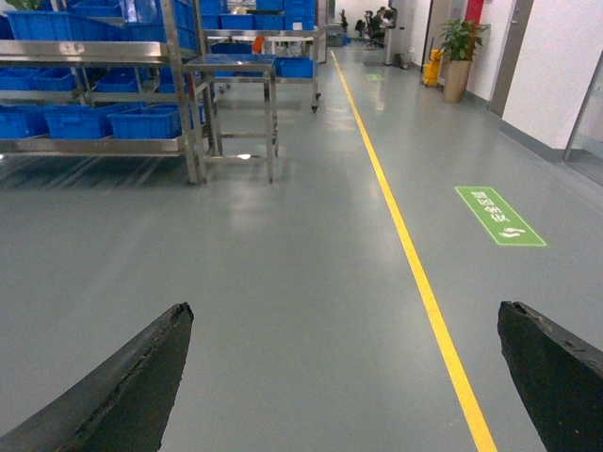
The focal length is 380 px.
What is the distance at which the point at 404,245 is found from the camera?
1.98 m

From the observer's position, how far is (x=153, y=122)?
2.29 meters

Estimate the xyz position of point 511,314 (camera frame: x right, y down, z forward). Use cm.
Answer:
(5.2, 2.0, 9.6)

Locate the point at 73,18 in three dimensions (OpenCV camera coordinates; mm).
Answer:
(-1282, -1182, 2063)

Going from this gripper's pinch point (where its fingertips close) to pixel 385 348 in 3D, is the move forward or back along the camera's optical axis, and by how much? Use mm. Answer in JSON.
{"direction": "forward", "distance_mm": 1280}

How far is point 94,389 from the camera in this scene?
0.222 ft

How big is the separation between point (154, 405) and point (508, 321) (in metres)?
0.09

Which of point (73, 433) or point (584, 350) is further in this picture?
point (584, 350)

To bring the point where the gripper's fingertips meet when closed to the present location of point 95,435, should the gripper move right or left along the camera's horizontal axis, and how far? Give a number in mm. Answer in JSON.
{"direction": "left", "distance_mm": 43}

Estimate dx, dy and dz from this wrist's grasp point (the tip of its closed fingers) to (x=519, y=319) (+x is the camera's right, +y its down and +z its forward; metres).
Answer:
(0.043, -0.002, -0.009)

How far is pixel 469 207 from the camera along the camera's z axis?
2381 millimetres

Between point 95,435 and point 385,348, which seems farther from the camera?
point 385,348

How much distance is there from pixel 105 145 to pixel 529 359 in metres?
2.67

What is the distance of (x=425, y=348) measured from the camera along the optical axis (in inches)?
54.39

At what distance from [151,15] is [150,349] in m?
2.90

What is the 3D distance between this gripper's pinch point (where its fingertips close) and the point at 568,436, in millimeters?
54

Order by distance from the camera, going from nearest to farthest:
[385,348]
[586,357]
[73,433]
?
[73,433] → [586,357] → [385,348]

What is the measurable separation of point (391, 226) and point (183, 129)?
144.4 cm

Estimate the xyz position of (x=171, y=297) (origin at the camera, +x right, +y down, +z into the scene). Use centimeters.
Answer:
(-58.3, 27.0, 162.2)

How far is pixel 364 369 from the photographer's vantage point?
1.30 meters

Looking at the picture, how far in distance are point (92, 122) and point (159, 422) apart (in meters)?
2.71

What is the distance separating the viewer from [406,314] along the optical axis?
60.46 inches

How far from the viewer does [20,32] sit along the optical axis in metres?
2.08

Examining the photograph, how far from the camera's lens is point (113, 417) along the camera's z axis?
0.07 metres

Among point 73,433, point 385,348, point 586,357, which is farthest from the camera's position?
point 385,348

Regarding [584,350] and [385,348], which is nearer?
[584,350]

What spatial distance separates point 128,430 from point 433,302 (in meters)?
1.65
